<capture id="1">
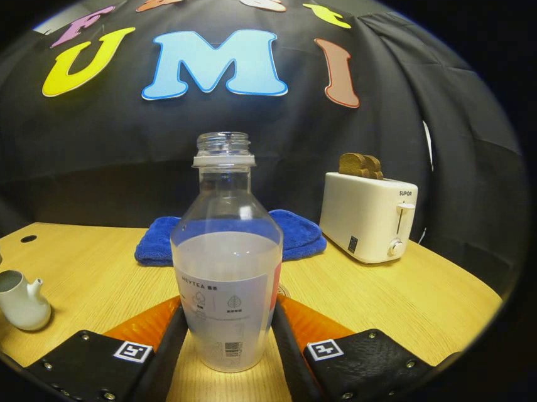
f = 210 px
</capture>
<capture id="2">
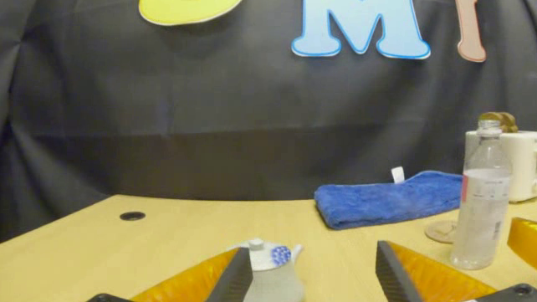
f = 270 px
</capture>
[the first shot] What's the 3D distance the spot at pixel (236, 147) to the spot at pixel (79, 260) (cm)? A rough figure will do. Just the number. 39
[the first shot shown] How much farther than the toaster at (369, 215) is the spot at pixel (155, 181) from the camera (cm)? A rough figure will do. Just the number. 10
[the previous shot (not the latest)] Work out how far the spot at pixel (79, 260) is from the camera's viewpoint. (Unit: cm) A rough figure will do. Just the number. 23
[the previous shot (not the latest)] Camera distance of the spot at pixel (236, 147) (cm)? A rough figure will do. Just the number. 10
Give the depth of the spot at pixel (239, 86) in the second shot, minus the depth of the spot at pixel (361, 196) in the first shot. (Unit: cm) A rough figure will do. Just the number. 30
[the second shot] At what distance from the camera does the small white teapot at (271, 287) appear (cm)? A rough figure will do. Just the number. 22
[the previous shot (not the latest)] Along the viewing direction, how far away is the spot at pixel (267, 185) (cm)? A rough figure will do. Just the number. 49
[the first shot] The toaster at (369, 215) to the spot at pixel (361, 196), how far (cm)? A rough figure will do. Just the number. 4
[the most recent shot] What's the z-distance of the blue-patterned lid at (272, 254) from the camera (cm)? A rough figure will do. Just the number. 24
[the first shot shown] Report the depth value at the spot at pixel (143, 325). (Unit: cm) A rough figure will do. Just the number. 7
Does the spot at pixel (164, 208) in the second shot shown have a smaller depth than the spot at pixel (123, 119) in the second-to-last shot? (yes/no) No.
